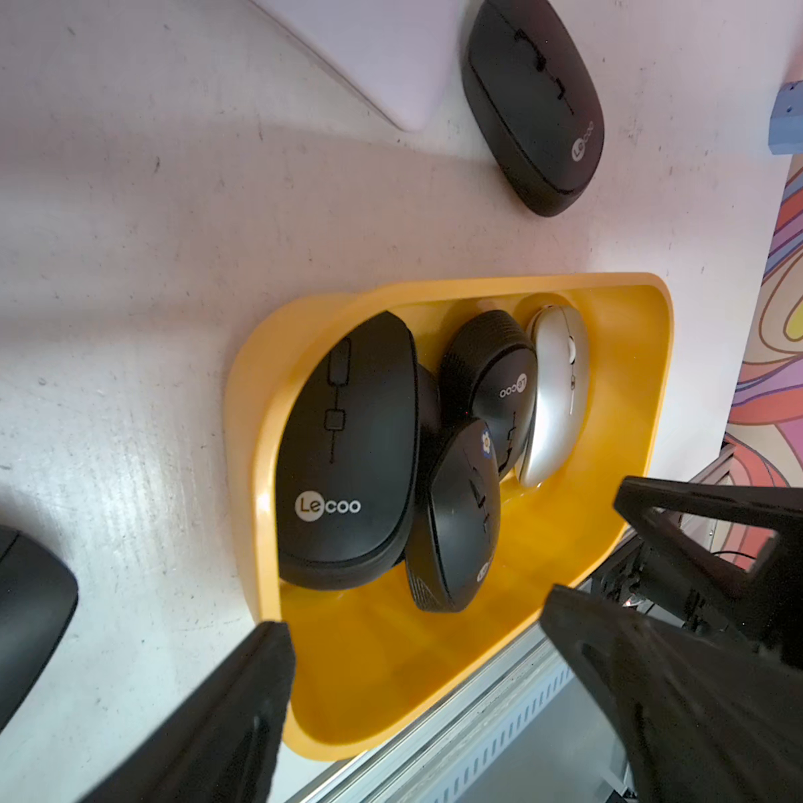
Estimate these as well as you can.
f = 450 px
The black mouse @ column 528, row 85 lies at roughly 0.194 m from the camera.
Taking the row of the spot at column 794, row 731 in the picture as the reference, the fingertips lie above it.
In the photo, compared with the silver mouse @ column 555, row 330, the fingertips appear lower.
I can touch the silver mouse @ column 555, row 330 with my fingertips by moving 0.062 m to the right, 0.003 m up and 0.183 m forward.
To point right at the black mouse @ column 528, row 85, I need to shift 0.035 m to the right and 0.112 m up.
